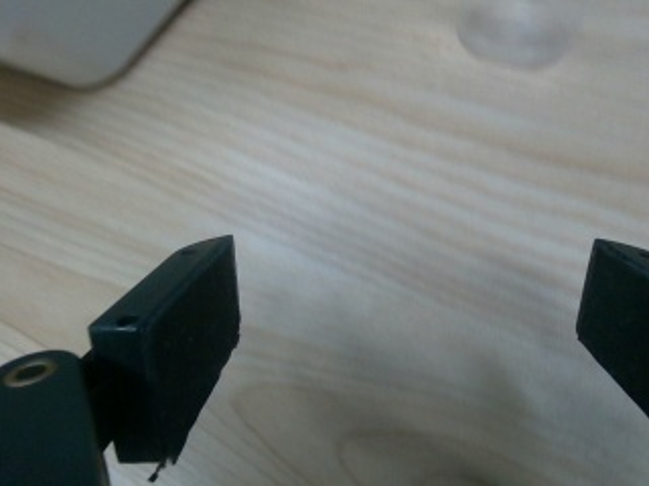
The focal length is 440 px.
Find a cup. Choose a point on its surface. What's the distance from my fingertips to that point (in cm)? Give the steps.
Where the fingertips would meet: pixel (399, 268), depth ≈ 11.2 cm
Cup: pixel (516, 37), depth ≈ 19.0 cm
Forward = object depth - fingertip depth = 19.0 - 11.2 = 7.8 cm
Right of the fingertips ≈ 5.7 cm
Down from the fingertips ≈ -9.5 cm
Straight-line distance = sqrt(forward^2 + right^2 + down^2) = sqrt(7.8^2 + 5.7^2 + (-9.5)^2) = 13.5 cm
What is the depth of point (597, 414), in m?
0.115
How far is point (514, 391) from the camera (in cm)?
11.8
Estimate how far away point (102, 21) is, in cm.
16.1
